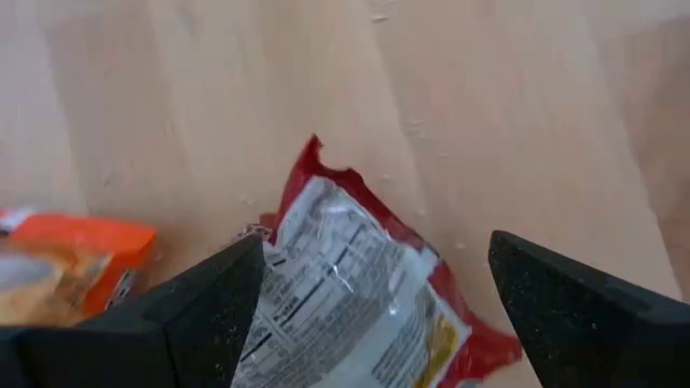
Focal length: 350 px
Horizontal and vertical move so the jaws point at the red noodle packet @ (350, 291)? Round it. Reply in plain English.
You'd go 1 cm to the left and 1 cm down.
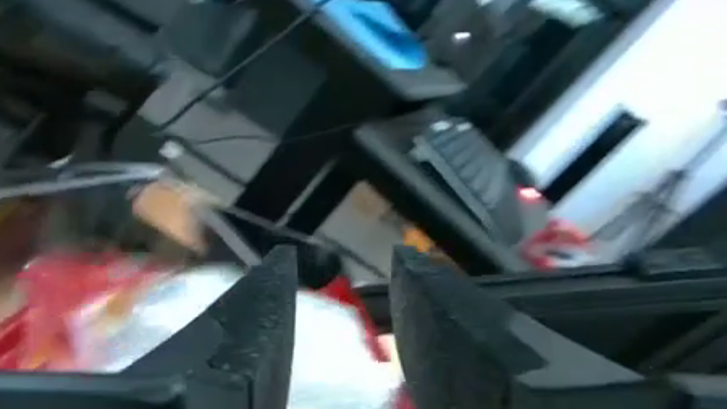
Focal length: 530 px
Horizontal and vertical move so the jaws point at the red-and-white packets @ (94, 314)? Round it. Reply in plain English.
You'd go 7 cm to the left and 5 cm down.
